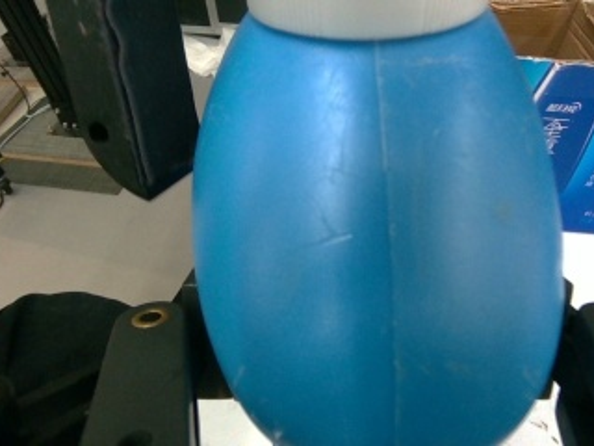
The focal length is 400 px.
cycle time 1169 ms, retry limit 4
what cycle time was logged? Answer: 1169 ms
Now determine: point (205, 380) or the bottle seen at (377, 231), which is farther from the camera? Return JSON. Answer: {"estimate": "point (205, 380)"}
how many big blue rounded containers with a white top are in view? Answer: just one
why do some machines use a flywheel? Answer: It stores rotational energy and smooths out changes in speed.
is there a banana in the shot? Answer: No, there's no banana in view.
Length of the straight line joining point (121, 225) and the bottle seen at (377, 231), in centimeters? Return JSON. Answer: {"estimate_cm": 134}
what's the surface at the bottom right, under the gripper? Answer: a white surface
